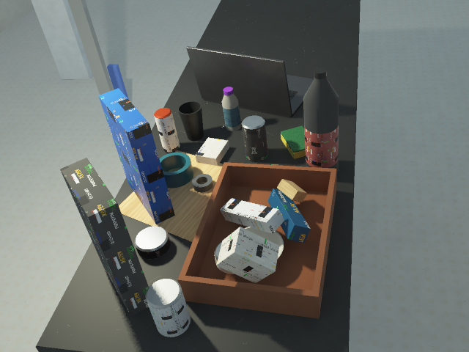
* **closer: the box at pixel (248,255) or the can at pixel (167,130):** The box.
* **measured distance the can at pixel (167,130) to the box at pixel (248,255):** 0.62 meters.
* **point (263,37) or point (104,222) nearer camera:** Point (104,222).
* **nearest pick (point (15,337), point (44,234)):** Point (15,337).
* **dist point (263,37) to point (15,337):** 1.68 meters.
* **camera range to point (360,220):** 2.52 meters.
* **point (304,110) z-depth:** 1.29 meters.
